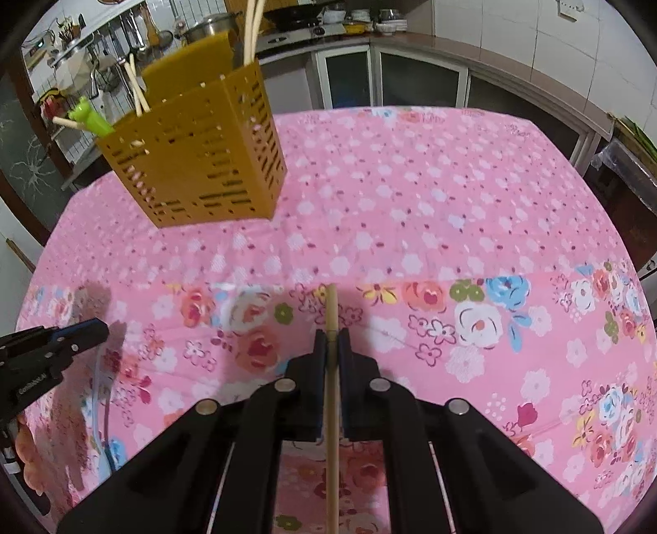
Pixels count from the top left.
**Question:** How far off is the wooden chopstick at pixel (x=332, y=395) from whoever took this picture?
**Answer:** 11.4 cm, roughly.

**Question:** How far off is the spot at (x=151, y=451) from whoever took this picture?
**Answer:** 4.2 cm, roughly.

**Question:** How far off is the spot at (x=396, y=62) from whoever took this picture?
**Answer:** 87.5 cm, roughly.

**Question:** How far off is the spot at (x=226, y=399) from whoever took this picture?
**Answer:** 14.4 cm, roughly.

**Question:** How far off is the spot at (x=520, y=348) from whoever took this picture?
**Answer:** 13.4 cm, roughly.

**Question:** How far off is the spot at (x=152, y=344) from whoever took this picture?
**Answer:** 17.0 cm, roughly.

